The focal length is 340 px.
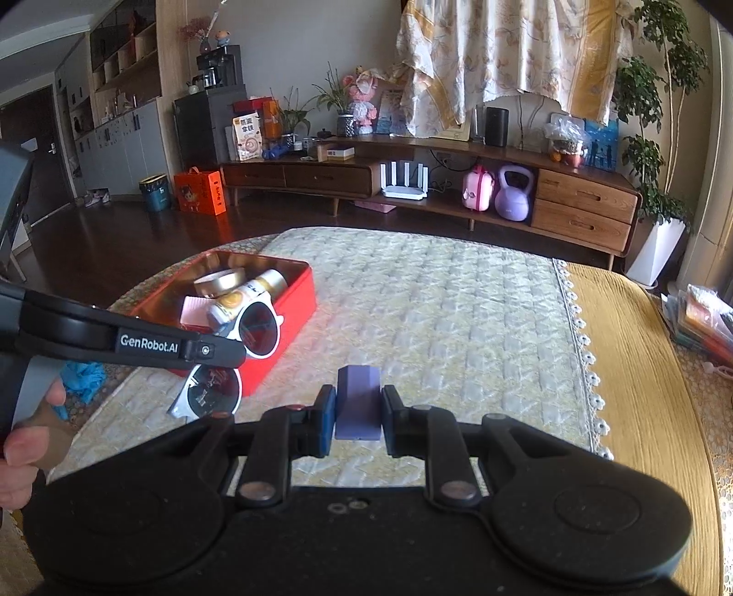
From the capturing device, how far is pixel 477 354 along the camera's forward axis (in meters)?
0.363

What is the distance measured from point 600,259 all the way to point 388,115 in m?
1.385

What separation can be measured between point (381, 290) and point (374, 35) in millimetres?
1801

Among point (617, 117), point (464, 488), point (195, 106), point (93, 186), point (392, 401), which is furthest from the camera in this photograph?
point (93, 186)

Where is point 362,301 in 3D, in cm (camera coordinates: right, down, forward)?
(0.3, -1.5, 45.3)

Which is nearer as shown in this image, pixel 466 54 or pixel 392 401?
pixel 392 401

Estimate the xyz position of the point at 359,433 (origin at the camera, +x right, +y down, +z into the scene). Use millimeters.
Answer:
(0, 46, 124)

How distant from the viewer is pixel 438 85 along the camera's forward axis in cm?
141.4

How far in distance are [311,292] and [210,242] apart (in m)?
1.646

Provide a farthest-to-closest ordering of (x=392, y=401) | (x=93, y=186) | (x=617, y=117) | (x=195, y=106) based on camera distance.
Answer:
(x=93, y=186)
(x=195, y=106)
(x=617, y=117)
(x=392, y=401)

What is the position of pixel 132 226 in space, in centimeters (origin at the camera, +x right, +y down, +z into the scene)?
(-182.9, -69.4, 224.9)

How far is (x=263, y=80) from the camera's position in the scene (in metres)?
1.906

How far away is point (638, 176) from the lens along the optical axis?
1.183 meters

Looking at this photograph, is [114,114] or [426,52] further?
[114,114]

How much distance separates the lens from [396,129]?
169.8 centimetres

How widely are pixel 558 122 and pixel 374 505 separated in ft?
5.539

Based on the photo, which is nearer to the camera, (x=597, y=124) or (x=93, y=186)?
(x=597, y=124)

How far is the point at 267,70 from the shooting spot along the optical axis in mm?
1852

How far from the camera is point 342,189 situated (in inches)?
70.52

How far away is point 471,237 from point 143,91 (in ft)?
10.574

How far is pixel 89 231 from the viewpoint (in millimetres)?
2383

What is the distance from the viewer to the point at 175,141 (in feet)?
7.425

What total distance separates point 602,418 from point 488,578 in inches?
13.39
